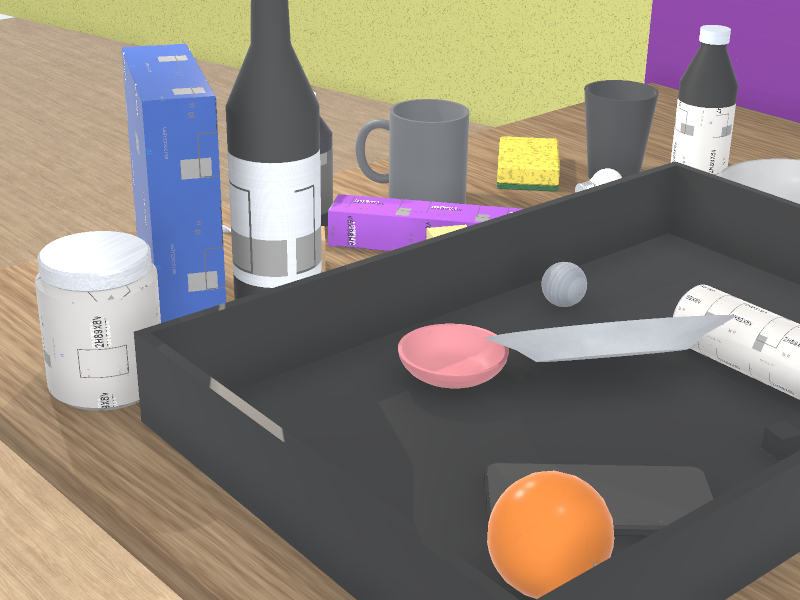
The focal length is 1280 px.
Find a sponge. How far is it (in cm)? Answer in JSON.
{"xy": [528, 164], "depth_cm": 138.9}
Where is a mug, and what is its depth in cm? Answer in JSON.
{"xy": [422, 150], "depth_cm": 128.7}
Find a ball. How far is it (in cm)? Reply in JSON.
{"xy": [564, 284], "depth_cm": 110.2}
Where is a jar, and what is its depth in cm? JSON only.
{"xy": [95, 316], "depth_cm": 92.1}
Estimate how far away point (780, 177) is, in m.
1.369
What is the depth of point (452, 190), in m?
1.314
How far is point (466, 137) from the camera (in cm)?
130.7
